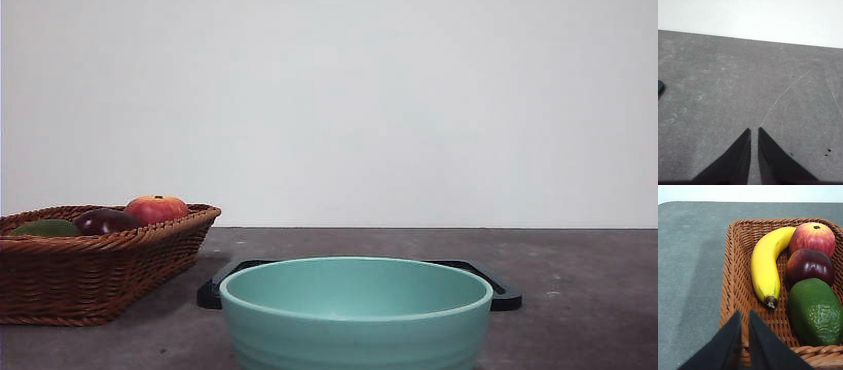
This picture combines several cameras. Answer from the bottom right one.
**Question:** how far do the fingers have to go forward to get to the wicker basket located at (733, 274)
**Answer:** Approximately 0.129 meters

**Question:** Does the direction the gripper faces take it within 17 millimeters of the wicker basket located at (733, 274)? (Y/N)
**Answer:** N

